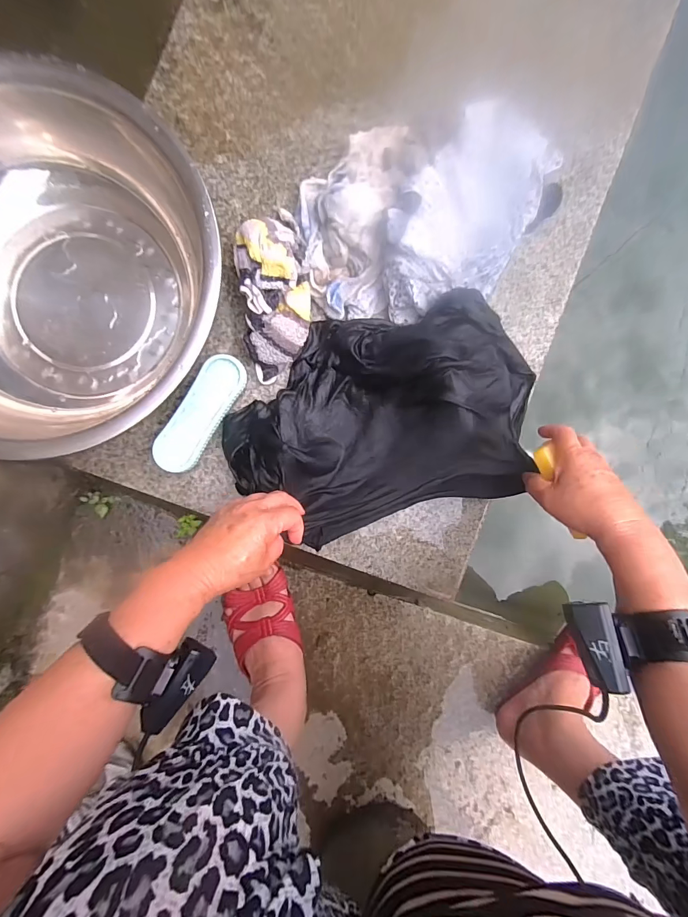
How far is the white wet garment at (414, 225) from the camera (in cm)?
45.5
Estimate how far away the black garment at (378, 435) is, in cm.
46.2
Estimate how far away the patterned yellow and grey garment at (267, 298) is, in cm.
45.1
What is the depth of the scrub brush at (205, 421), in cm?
46.5
